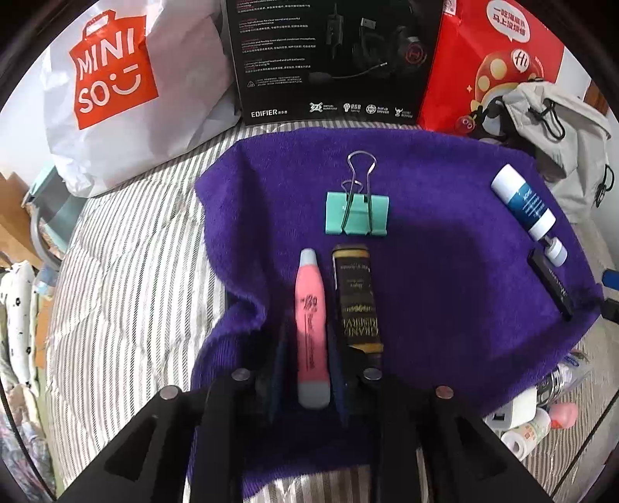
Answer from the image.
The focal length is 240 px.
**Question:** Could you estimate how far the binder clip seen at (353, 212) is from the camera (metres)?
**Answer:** 0.149 m

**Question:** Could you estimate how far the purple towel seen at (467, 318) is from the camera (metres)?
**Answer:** 0.128 m

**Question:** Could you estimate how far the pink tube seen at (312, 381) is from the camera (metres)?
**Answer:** 0.106 m

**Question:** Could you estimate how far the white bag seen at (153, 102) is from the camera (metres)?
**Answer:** 0.129 m

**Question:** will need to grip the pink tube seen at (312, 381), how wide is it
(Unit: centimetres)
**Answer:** 1.4 cm

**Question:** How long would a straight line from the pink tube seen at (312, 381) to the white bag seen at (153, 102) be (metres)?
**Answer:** 0.232 m

